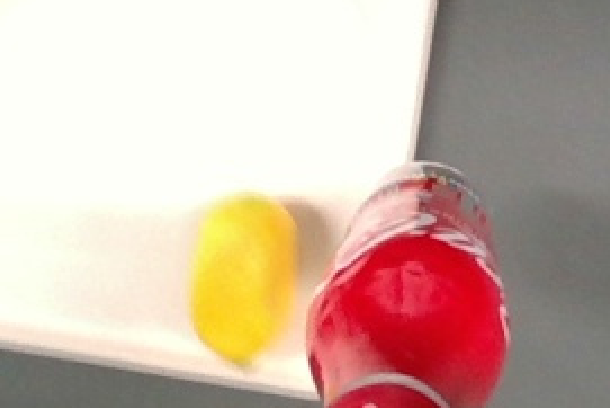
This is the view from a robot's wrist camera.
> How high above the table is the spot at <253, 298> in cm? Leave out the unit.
4.6
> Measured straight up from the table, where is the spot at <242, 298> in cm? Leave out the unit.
4.8
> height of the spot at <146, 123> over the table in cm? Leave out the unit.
0.0
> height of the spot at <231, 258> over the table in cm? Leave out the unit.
4.8
